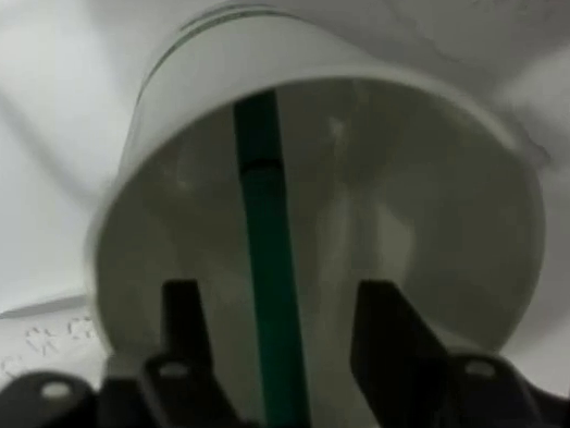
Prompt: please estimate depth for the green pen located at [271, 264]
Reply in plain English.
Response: From the viewpoint of this photo, the green pen located at [271, 264] is 19.8 centimetres away.

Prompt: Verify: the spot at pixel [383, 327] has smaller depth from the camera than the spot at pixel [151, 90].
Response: yep

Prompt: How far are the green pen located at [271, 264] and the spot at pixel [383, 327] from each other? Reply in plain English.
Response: A straight line from the green pen located at [271, 264] to the spot at pixel [383, 327] would be 4.5 centimetres long.

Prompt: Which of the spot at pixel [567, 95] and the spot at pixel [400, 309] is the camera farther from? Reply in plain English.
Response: Between the spot at pixel [567, 95] and the spot at pixel [400, 309], the greater distance from the camera belongs to the spot at pixel [567, 95].

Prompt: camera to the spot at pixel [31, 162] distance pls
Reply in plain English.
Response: From where the picture was taken, the spot at pixel [31, 162] is about 24.1 centimetres away.

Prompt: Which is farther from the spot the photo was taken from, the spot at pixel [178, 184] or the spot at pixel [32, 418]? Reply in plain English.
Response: Of the spot at pixel [178, 184] and the spot at pixel [32, 418], the one farther from the camera is the spot at pixel [178, 184].

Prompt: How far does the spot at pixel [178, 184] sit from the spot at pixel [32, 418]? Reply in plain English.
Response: The distance separating the spot at pixel [32, 418] and the spot at pixel [178, 184] is roughly 14.8 centimetres.

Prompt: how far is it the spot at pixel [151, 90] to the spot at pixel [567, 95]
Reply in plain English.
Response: The segment joining the spot at pixel [151, 90] and the spot at pixel [567, 95] has a length of 13.5 centimetres.

